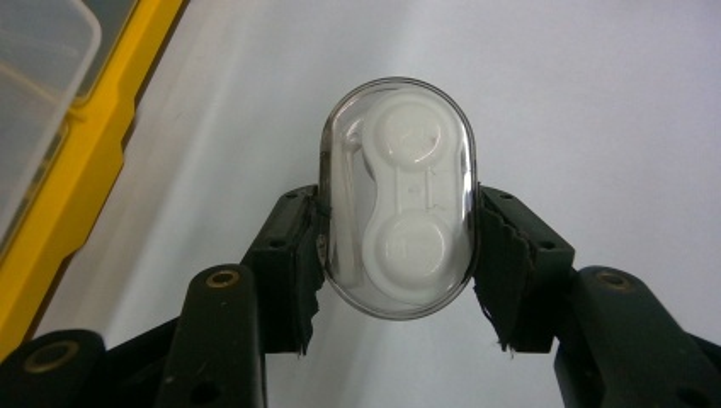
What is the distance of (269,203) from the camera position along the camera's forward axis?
0.194 metres

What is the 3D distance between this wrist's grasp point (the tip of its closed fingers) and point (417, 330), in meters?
0.084

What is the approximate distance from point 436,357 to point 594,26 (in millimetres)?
209

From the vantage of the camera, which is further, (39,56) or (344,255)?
(39,56)

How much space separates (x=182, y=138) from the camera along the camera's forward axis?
8.05 inches

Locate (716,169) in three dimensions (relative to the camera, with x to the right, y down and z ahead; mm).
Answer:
(187, -19, 192)

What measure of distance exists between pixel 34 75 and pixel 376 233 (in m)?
0.175

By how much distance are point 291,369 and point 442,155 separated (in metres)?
0.137

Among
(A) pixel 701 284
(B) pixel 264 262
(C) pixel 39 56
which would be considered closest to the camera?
(B) pixel 264 262

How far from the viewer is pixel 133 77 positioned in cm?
19.6

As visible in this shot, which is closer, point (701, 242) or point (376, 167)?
point (376, 167)

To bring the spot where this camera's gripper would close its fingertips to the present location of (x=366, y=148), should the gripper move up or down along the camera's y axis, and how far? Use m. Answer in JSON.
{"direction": "up", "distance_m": 0.020}

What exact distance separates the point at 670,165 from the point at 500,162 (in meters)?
0.089

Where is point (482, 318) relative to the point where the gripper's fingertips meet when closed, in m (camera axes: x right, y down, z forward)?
(0.049, 0.048, 0.063)

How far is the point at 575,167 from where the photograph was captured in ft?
0.637

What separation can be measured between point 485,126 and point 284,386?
167 millimetres

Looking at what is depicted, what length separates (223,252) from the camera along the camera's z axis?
0.188m

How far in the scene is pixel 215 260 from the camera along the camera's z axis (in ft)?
0.613

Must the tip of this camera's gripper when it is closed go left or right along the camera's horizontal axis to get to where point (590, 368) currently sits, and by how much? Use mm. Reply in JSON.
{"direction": "right", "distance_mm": 27}

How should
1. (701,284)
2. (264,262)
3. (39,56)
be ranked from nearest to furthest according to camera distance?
(264,262), (39,56), (701,284)

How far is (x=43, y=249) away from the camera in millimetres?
167

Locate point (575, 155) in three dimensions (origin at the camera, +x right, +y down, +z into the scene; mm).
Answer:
(115, -26, 196)

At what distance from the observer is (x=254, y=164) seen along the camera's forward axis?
20.0 cm

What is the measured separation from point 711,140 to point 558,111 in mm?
81

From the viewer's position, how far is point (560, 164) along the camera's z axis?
19.5 centimetres

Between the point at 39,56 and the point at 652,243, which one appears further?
the point at 652,243

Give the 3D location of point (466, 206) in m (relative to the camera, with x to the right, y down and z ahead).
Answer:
(0.024, 0.000, 0.085)
